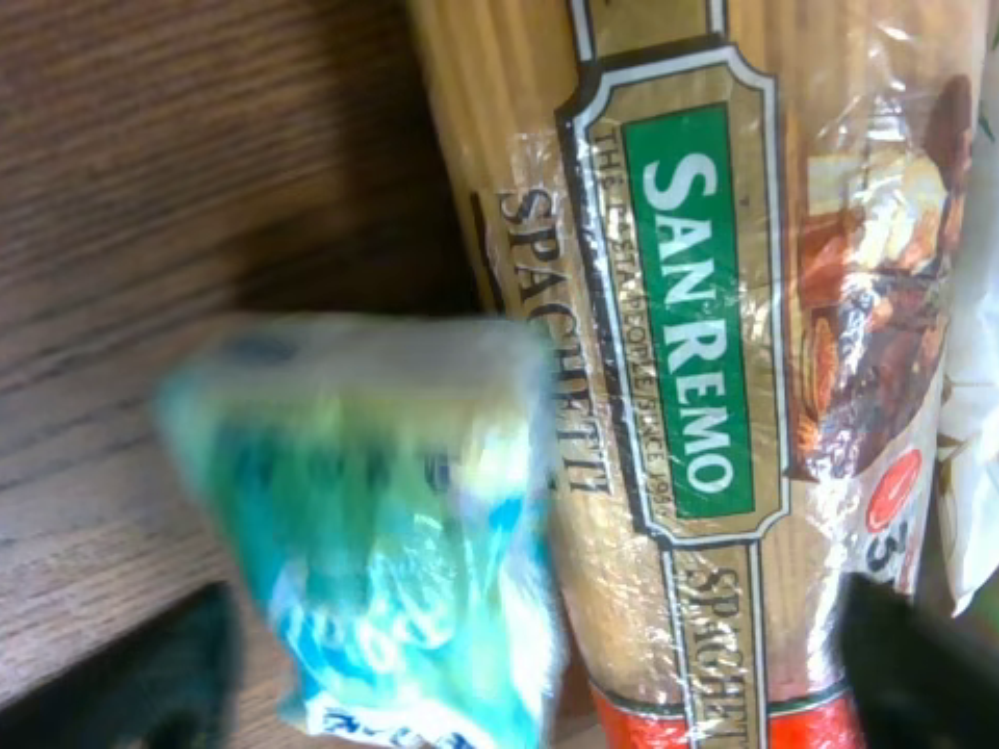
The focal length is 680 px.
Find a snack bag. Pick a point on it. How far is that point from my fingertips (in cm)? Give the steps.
Where the fingertips would meet: pixel (534, 615), depth: about 9.5 cm
Snack bag: pixel (361, 427), depth: about 9.0 cm
Forward = object depth - fingertip depth = 9.0 - 9.5 = -0.5 cm
Right of the fingertips: about -2.3 cm
Down from the fingertips: about -2.7 cm
Distance = sqrt(forward^2 + right^2 + down^2) = sqrt((-0.5)^2 + (-2.3)^2 + (-2.7)^2) = 3.6 cm
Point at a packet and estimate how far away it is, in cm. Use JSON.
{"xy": [708, 148], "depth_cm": 8.3}
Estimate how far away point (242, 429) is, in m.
0.087
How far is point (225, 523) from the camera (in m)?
0.091
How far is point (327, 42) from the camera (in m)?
0.095
